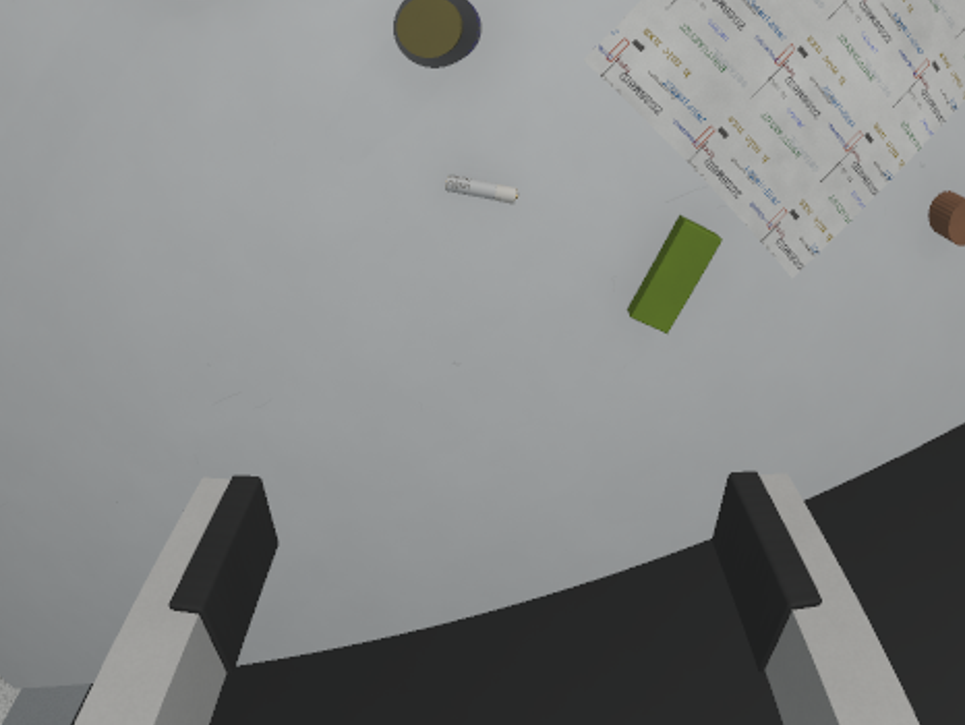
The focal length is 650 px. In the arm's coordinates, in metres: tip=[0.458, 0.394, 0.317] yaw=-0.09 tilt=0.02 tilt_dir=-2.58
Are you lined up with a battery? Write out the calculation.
Battery: at (481, 189)
Going straight down, the gripper lands at: (501, 191)
Gap right in the picture ≈ -0.012 m
Gap up in the picture ≈ 0.002 m
Picture right, in the arm's axes = (cos(yaw), sin(yaw)) = (cos(-0.09), sin(-0.09)) = (0.996, -0.090)
Picture up, in the arm's axes = (-sin(yaw), cos(yaw)) = (0.090, 0.996)
Move = gap right × picture right + gap up × picture up = -0.012 × (0.996, -0.090) + 0.002 × (0.090, 0.996) = (-0.012, 0.003) m
Goal = tip + move = (0.458, 0.394) + (-0.012, 0.003) = (0.446, 0.397) m
Distance to move = √((-0.012)² + 0.003²) = 0.012 m
Lined up (within 0.02 m)? 0.012 < 0.02, so yes
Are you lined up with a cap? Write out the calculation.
Cap: at (955, 218)
Going straight down, the gripper lands at: (501, 191)
Gap right in the picture ≈ 0.321 m
Gap up in the picture ≈ 0.001 m
Picture right, in the arm's axes = (cos(yaw), sin(yaw)) = (cos(-0.09), sin(-0.09)) = (0.996, -0.090)
Picture up, in the arm's axes = (-sin(yaw), cos(yaw)) = (0.090, 0.996)
Move = gap right × picture right + gap up × picture up = 0.321 × (0.996, -0.090) + 0.001 × (0.090, 0.996) = (0.320, -0.028) m
Goal = tip + move = (0.458, 0.394) + (0.320, -0.028) = (0.778, 0.366) m
Distance to move = √(0.320² + (-0.028)²) = 0.321 m
Lined up (within 0.02 m)? 0.321 ≥ 0.02, so no
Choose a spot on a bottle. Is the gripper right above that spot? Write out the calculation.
Bottle: at (435, 27)
Going straight down, the gripper lands at: (501, 191)
Gap right in the picture ≈ -0.029 m
Gap up in the picture ≈ 0.100 m
Picture right, in the arm's axes = (cos(yaw), sin(yaw)) = (cos(-0.09), sin(-0.09)) = (0.996, -0.090)
Picture up, in the arm's axes = (-sin(yaw), cos(yaw)) = (0.090, 0.996)
Move = gap right × picture right + gap up × picture up = -0.029 × (0.996, -0.090) + 0.100 × (0.090, 0.996) = (-0.020, 0.102) m
Goal = tip + move = (0.458, 0.394) + (-0.020, 0.102) = (0.438, 0.496) m
Distance to move = √((-0.020)² + 0.102²) = 0.104 m
Lined up (within 0.02 m)? 0.104 ≥ 0.02, so no
